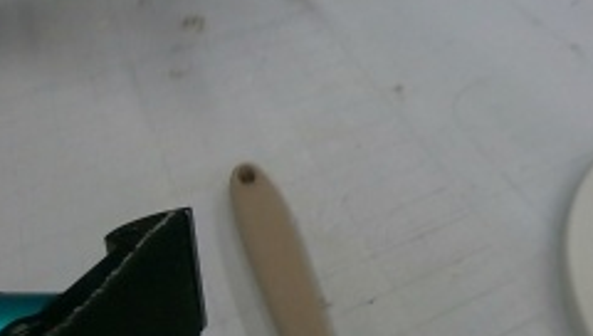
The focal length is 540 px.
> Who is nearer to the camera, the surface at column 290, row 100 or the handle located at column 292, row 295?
The handle located at column 292, row 295, it seems.
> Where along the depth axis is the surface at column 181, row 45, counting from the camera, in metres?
That's 0.373 metres.
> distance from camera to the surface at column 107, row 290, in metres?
Its depth is about 0.070 metres.
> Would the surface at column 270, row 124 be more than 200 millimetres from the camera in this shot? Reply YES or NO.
YES
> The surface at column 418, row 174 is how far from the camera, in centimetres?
About 26.8 centimetres from the camera.
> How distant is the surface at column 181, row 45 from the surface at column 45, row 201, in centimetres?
The distance is about 13.8 centimetres.
